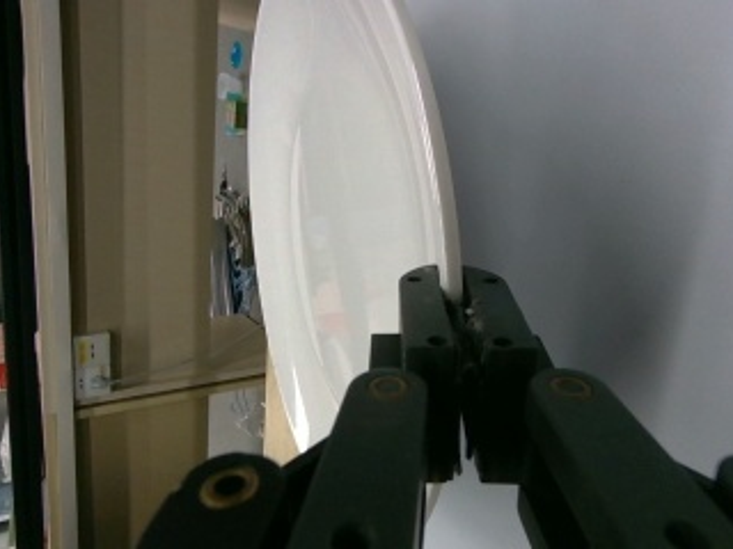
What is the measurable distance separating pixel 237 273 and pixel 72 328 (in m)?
0.837

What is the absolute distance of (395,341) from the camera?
102 millimetres

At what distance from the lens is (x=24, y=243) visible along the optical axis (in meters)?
0.824

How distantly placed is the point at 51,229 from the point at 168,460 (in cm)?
71.0

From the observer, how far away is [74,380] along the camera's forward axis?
1.274m

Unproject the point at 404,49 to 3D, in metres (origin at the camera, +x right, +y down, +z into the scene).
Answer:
(0.009, -0.050, 0.109)

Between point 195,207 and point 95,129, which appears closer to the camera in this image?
point 95,129

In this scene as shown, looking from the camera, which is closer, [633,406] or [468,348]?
[468,348]

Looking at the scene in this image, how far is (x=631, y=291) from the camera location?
0.130 m

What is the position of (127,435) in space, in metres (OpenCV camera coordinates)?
(-0.630, 0.428, 1.359)

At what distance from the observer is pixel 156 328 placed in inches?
53.43

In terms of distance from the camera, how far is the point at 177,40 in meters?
1.254

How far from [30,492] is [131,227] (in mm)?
627

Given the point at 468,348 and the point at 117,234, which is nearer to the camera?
the point at 468,348

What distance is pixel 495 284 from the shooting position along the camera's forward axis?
113 millimetres

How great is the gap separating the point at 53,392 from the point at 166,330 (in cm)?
28.2

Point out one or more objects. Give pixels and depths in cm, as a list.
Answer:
- plate (344, 218): 22.3 cm

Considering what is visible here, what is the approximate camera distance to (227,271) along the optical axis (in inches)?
83.22
